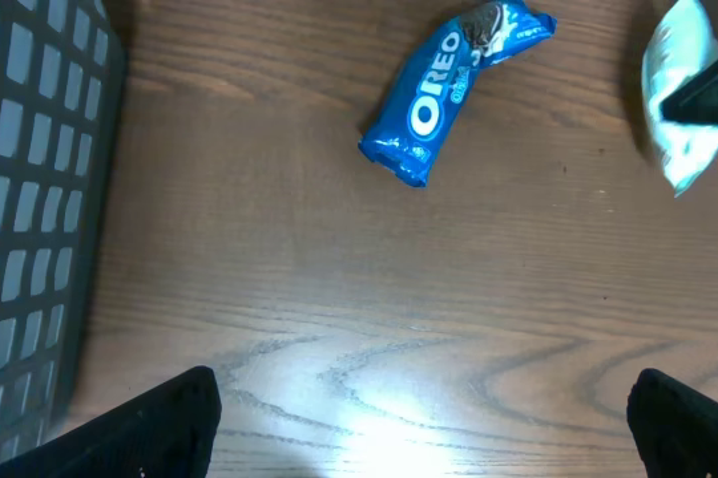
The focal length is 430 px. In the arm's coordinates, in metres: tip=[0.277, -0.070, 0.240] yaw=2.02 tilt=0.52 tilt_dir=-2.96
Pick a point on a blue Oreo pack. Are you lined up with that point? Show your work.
Blue Oreo pack: at (493, 32)
Where the gripper would land: (373, 294)
Gap right in the picture ≈ 0.083 m
Gap up in the picture ≈ 0.196 m
Picture right, in the arm's axes = (cos(yaw), sin(yaw)) = (cos(2.02), sin(2.02)) = (-0.434, 0.901)
Picture up, in the arm's axes = (-sin(yaw), cos(yaw)) = (-0.901, -0.434)
Move = gap right * picture right + gap up * picture up = 0.083 * (-0.434, 0.901) + 0.196 * (-0.901, -0.434) = (-0.213, -0.010) m
Goal = tip + move = (0.277, -0.070) + (-0.213, -0.010) = (0.064, -0.080) m
Distance to move = sqrt((-0.213)^2 + (-0.010)^2) = 0.213 m
Lined up (within 0.02 m)? 0.213 >= 0.02, so no
